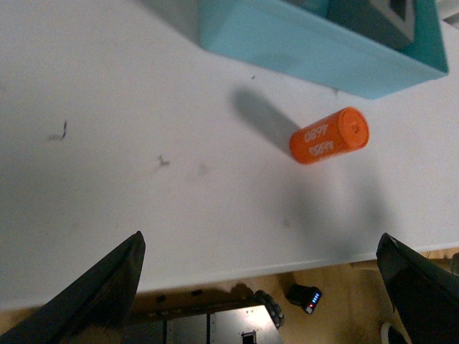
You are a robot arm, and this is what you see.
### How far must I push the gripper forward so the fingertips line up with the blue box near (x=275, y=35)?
8.8 inches

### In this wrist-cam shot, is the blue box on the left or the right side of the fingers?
Right

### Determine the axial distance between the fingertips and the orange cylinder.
7.4 inches

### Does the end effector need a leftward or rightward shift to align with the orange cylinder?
Right

